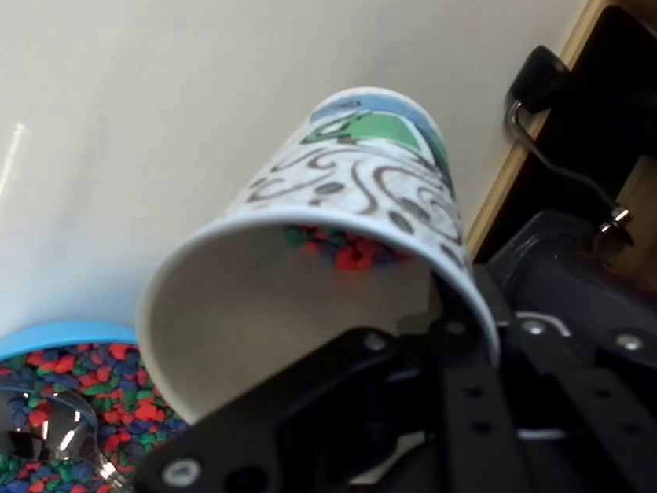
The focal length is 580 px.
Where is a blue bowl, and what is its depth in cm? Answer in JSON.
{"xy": [47, 336], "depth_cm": 24.1}
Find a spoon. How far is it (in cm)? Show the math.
Pixel: (57, 438)
Opposite edges: (39, 460), (63, 391)
Apparent span = √((63 − 39)² + (460 − 391)²) = 73 px
Actual span ≈ 3.6 cm
Distance = focal length × actual span / apparent span = 580 × 3.6 / 73 = 28.6 cm
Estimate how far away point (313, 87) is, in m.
0.304
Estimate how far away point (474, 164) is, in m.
0.373
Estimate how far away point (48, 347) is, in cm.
22.9
